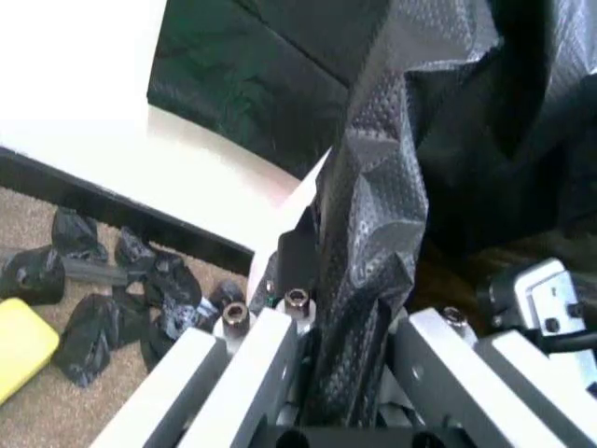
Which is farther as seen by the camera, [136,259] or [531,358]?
[136,259]

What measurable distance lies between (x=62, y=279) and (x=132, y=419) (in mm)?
420

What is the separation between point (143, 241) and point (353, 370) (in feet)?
1.61

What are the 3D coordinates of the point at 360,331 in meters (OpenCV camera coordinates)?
(0.018, 0.022, 0.083)

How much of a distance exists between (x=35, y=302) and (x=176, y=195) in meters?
0.20

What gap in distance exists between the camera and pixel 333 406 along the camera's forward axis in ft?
0.28

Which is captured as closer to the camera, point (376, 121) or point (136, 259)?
point (376, 121)

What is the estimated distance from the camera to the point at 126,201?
1.529 ft

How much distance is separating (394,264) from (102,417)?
0.41 meters

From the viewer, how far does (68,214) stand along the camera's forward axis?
0.45 m

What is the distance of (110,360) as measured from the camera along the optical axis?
39.1cm

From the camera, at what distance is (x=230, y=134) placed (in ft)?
1.26

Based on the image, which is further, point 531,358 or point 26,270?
point 26,270

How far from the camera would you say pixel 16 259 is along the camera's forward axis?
0.35 m

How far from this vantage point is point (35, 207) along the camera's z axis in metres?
0.43

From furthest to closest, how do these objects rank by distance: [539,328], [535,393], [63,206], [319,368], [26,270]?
1. [63,206]
2. [26,270]
3. [539,328]
4. [319,368]
5. [535,393]

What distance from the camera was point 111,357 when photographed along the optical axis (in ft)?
1.29

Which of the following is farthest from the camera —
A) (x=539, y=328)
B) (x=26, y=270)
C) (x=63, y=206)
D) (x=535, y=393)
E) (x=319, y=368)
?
(x=63, y=206)

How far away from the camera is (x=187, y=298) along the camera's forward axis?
0.50 meters

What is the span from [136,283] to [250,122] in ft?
0.85

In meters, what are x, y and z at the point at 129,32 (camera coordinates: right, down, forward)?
(-0.187, -0.163, 0.336)

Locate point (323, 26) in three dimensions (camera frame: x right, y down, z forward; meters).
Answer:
(0.031, -0.170, 0.342)

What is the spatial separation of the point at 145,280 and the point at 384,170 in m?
0.47
